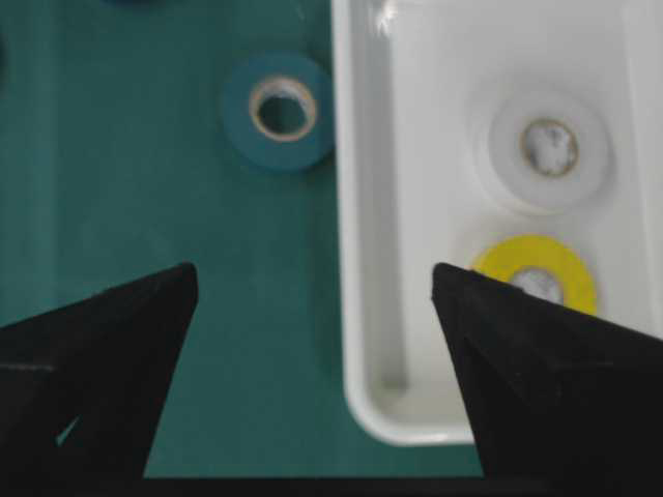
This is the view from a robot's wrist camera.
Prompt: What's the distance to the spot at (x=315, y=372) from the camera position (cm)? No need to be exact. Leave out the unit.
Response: 38

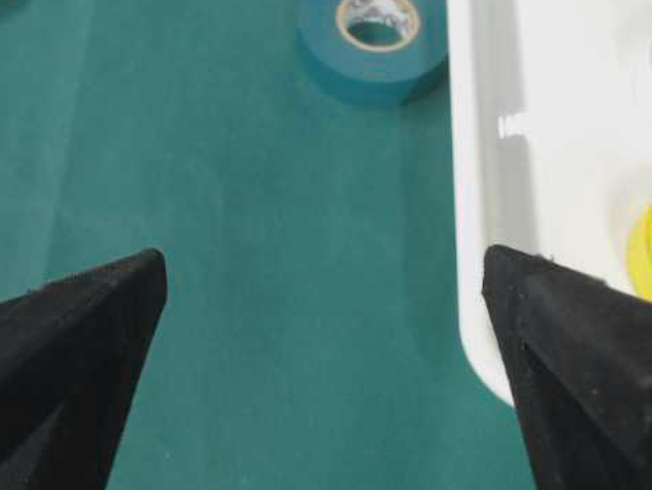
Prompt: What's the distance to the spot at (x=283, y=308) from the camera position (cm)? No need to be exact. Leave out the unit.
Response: 34

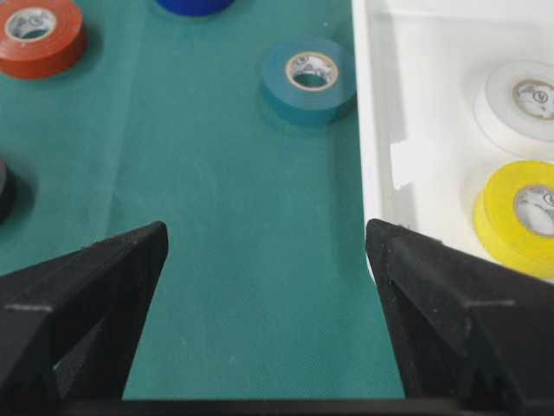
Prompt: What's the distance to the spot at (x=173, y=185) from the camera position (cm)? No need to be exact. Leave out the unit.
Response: 36

